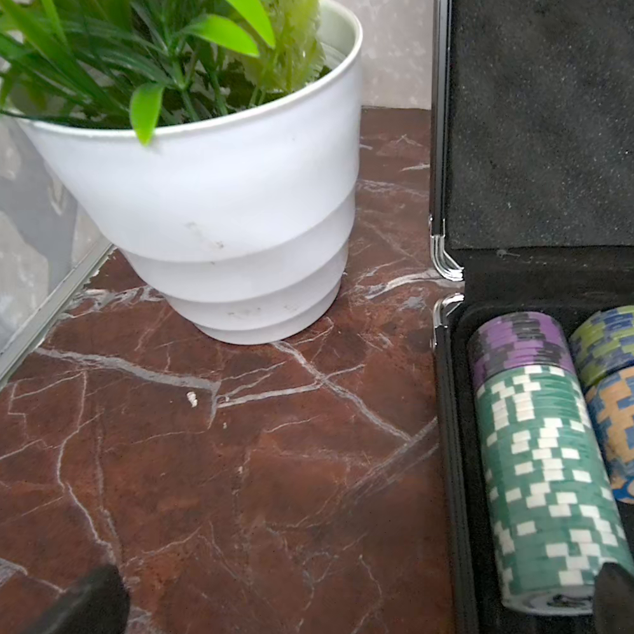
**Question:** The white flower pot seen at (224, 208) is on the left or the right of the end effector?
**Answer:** left

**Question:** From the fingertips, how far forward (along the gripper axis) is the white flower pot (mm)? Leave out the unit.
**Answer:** 84

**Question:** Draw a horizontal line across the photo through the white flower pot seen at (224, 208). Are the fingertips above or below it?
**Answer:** below

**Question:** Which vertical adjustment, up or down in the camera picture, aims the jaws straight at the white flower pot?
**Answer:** up

